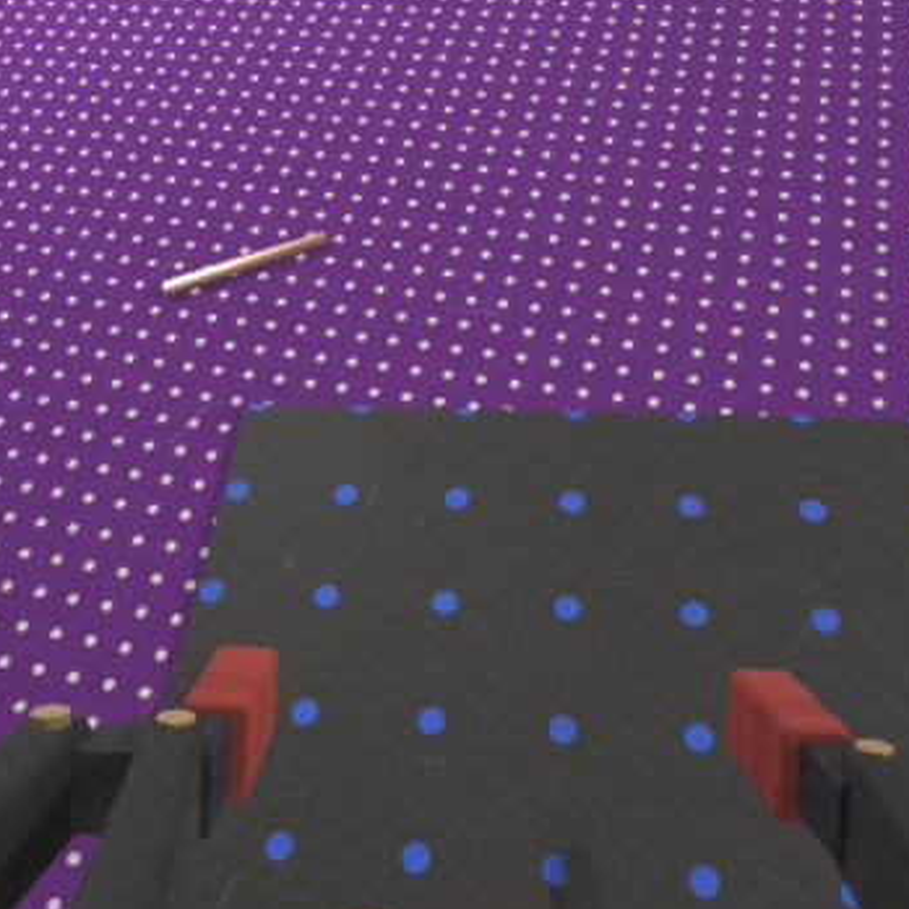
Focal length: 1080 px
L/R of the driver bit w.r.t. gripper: left
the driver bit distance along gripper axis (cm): 23.9
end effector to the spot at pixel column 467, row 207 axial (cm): 25.0
